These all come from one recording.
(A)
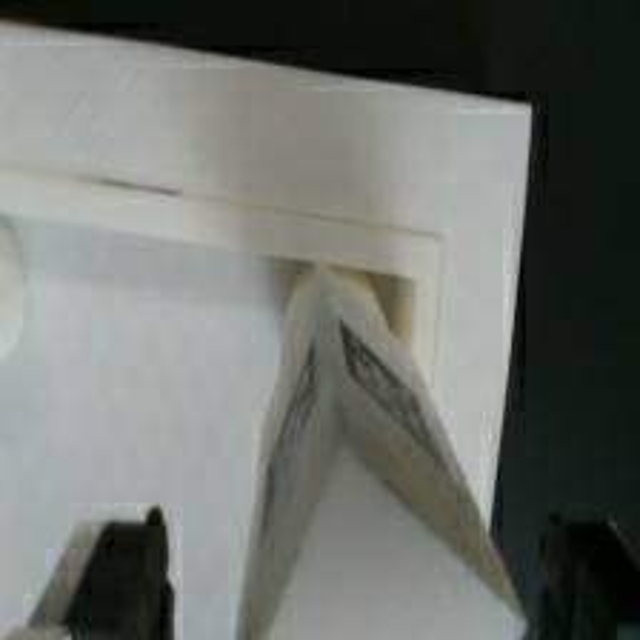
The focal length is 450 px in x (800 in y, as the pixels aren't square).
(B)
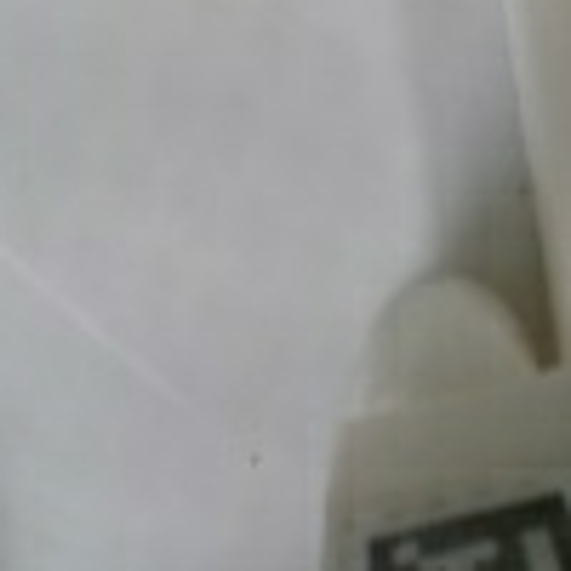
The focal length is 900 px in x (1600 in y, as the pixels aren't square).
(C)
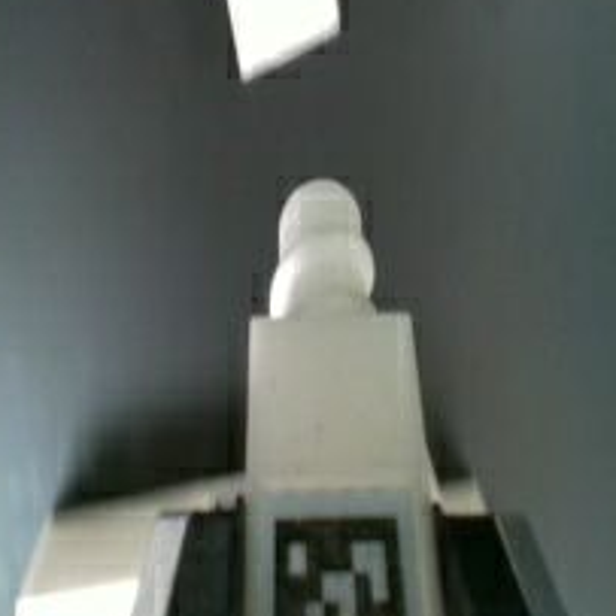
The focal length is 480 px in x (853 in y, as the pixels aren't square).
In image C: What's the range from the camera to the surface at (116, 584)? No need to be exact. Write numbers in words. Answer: Nineteen centimetres
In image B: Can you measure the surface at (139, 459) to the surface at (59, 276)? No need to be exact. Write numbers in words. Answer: Two centimetres
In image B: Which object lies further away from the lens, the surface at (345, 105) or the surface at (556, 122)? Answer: The surface at (345, 105)
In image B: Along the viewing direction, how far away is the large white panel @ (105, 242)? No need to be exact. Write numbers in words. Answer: Fourteen centimetres
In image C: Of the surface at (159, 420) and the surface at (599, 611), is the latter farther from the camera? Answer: Yes
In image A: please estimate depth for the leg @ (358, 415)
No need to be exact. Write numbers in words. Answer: Seven centimetres
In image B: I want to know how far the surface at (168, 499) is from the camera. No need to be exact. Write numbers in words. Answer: Fifteen centimetres
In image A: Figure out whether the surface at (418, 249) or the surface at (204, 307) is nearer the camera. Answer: The surface at (418, 249)
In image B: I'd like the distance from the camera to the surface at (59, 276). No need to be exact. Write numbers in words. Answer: Fifteen centimetres
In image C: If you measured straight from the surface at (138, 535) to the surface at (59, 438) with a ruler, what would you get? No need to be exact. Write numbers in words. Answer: Four centimetres
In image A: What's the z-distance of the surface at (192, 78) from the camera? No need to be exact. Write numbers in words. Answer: Eleven centimetres
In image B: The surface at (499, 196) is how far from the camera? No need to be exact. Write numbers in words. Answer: Fourteen centimetres
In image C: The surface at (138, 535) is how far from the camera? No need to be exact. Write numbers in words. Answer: Twenty centimetres
